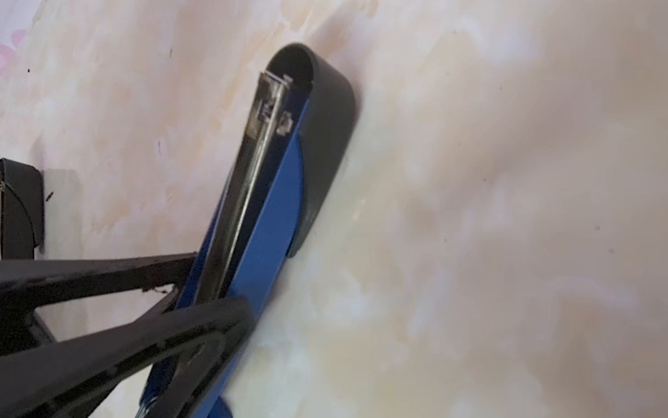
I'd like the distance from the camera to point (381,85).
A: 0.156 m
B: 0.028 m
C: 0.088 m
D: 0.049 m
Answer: A
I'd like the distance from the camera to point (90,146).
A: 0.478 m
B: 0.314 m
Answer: B
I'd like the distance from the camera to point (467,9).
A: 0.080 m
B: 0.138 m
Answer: B
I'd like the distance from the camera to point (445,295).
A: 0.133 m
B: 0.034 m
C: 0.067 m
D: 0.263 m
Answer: A
